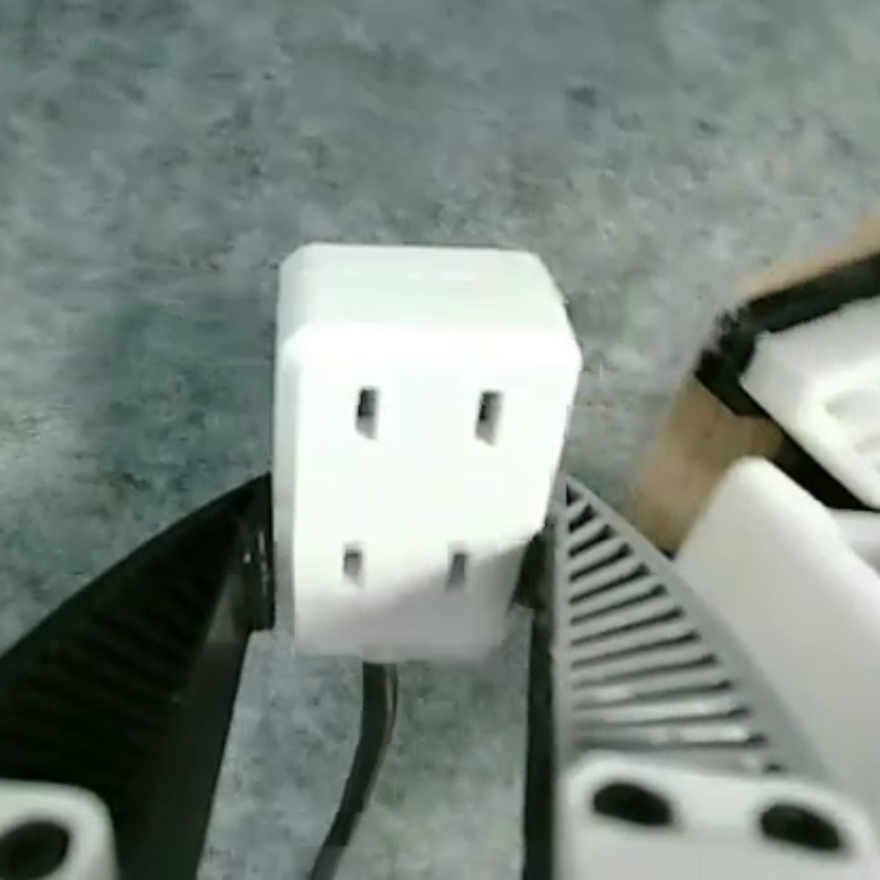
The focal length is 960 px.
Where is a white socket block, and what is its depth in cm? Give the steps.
Pixel: (429, 361)
Edges: (275, 450), (559, 458)
Size in the image = √((559 − 275)² + (458 − 450)²) = 284 px
True size ≈ 3.3 cm
Depth = focal length × true size ÷ size in the image = 960 × 3.3 ÷ 284 = 11.2 cm
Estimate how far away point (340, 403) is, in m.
0.11
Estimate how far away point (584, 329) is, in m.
0.16
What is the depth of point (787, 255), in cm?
15.9
